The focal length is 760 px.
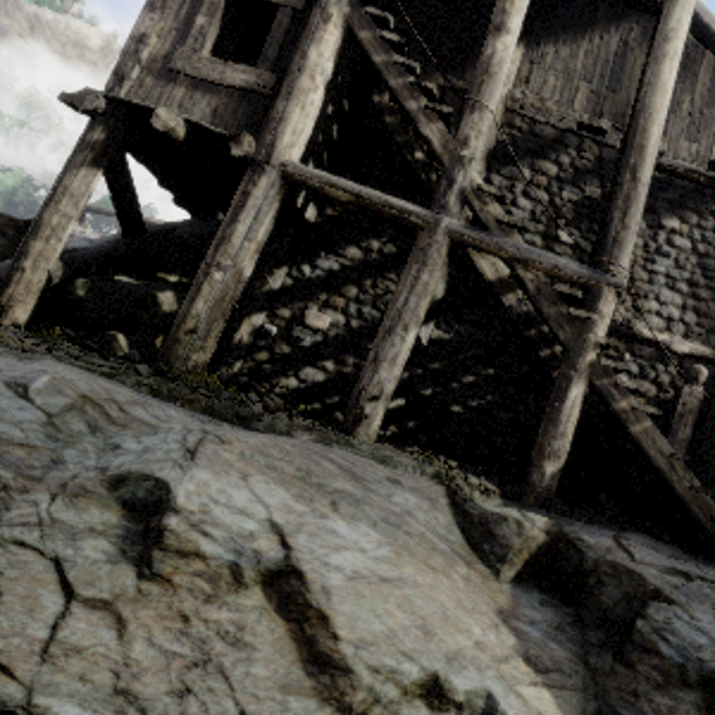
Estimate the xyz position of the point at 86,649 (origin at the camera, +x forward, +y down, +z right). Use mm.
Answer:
(5031, 1761, -1568)

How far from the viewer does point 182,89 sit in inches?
419

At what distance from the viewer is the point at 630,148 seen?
32.1 feet

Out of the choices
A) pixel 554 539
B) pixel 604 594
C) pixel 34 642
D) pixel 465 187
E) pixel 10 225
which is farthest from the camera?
pixel 10 225

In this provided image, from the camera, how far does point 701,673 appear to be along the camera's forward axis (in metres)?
6.41

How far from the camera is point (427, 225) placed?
987cm

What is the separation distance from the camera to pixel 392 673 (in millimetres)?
5432

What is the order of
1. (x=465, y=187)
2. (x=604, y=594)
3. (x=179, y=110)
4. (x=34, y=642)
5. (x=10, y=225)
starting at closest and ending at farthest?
(x=34, y=642) → (x=604, y=594) → (x=465, y=187) → (x=179, y=110) → (x=10, y=225)

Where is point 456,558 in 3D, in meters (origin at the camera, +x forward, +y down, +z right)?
(7.18, 1.89, 0.98)

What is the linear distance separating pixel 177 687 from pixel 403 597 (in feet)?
5.86

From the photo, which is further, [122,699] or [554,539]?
[554,539]

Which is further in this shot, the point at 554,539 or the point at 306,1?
the point at 306,1

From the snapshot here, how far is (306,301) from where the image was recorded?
12.2 m

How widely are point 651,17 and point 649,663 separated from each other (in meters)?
10.5

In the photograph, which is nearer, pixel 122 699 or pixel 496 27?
pixel 122 699

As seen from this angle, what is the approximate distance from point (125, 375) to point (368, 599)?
11.9 feet

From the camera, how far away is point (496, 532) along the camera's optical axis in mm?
7594

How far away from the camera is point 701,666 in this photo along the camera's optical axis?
21.1ft

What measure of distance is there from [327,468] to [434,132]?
5121mm

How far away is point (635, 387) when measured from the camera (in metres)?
9.25

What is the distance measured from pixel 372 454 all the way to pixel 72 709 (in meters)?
4.63

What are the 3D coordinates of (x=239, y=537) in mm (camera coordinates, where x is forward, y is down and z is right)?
(5877, 1313, -800)

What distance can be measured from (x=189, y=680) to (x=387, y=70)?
26.2ft
